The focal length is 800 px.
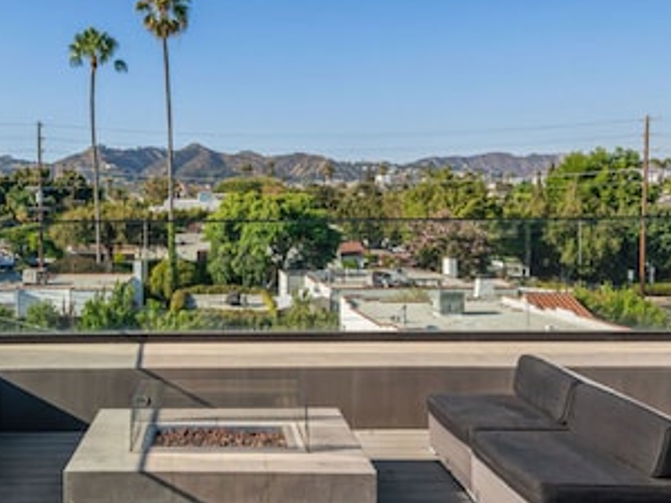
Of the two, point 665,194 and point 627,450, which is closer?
point 627,450

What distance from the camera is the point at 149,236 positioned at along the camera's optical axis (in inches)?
264

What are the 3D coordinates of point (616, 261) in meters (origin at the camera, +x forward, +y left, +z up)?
(7.07, -2.31, -0.09)

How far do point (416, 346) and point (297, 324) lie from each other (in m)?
1.00

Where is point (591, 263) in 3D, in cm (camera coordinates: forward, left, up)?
(701, -209, -11)

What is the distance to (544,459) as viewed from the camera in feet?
12.1

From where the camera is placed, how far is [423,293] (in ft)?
22.4

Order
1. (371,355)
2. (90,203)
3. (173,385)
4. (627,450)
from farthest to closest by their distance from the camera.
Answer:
(90,203), (371,355), (173,385), (627,450)

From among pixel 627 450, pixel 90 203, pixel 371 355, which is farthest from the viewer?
pixel 90 203

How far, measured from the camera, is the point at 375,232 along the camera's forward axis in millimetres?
6983

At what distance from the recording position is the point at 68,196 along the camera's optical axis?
54805 millimetres

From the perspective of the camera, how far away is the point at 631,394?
5764 mm

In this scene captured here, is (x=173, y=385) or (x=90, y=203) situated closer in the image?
(x=173, y=385)

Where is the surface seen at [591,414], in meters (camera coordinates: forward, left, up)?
(4.04, -1.21, -0.79)

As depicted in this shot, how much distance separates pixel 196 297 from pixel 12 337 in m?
1.59

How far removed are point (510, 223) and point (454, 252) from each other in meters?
0.52

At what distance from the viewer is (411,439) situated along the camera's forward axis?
5.41 metres

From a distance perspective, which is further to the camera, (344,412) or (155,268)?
(155,268)

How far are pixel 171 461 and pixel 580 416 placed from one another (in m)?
2.02

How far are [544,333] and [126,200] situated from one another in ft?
174

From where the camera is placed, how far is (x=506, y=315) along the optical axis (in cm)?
694

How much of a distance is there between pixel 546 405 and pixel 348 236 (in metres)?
2.73

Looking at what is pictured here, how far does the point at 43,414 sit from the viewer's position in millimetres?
5297
